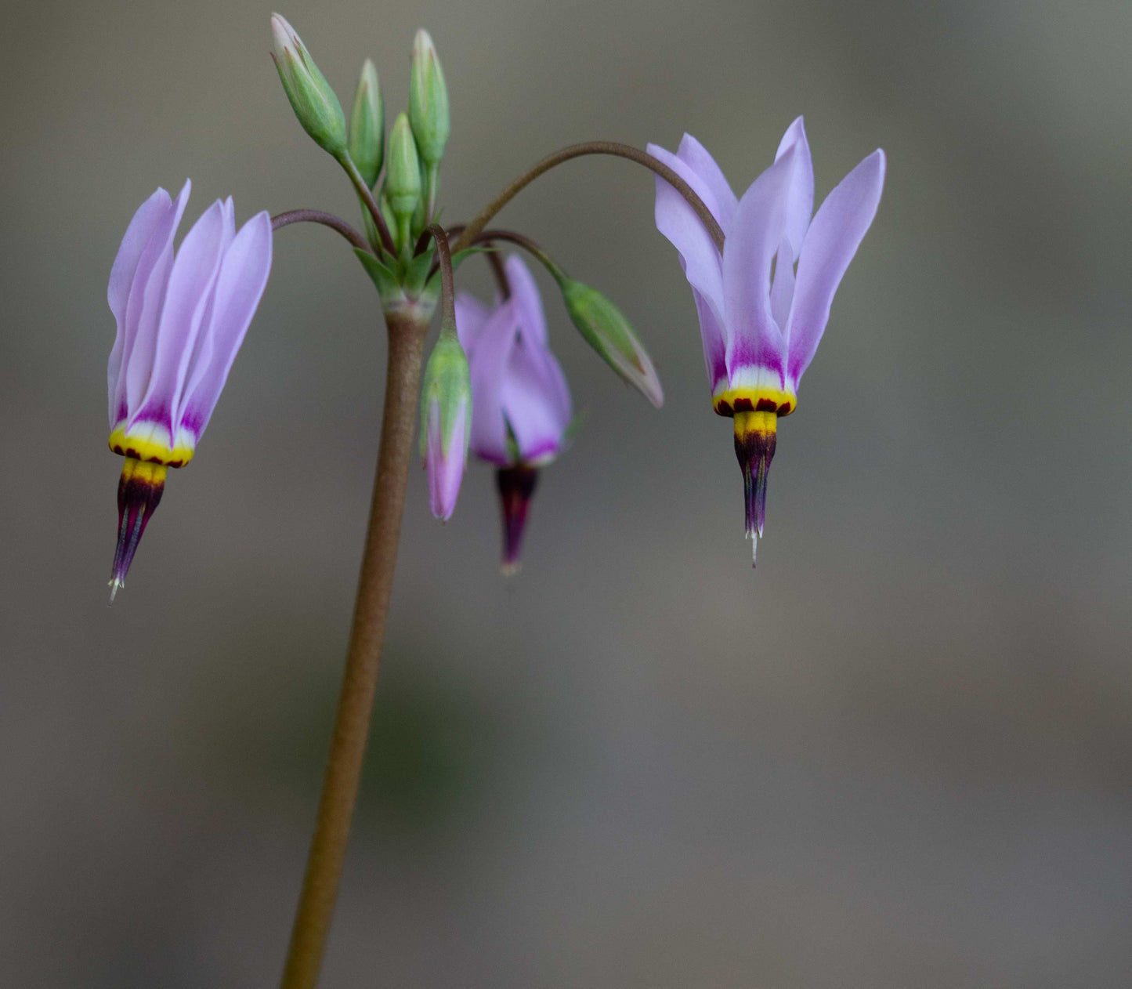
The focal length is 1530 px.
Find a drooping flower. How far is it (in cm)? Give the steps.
Location: (764, 280)
Edge pixels: (754, 548), (795, 120)
Size in pixels = sqrt((795 - 754)^2 + (548 - 120)^2) = 430 px
True size: about 2.4 cm
Depth = focal length * true size / size in pixels = 1530 * 2.4 / 430 = 8.5 cm
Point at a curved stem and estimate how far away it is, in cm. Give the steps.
Location: (581, 152)
Edge pixels: (468, 224), (685, 182)
Size in pixels = sqrt((685 - 468)^2 + (224 - 182)^2) = 221 px
True size: about 1.3 cm
Depth = focal length * true size / size in pixels = 1530 * 1.3 / 221 = 9.0 cm
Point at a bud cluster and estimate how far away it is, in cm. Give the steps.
Location: (369, 140)
Edge pixels: (276, 14), (430, 249)
Size in pixels = sqrt((430 - 276)^2 + (249 - 14)^2) = 281 px
True size: about 1.7 cm
Depth = focal length * true size / size in pixels = 1530 * 1.7 / 281 = 9.3 cm
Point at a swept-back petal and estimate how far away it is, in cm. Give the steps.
Location: (146, 309)
Edge pixels: (114, 422), (187, 180)
Size in pixels = sqrt((187 - 114)^2 + (422 - 180)^2) = 253 px
True size: about 1.4 cm
Depth = focal length * true size / size in pixels = 1530 * 1.4 / 253 = 8.5 cm
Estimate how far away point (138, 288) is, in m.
0.088
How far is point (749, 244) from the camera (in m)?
0.085
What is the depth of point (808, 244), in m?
0.088
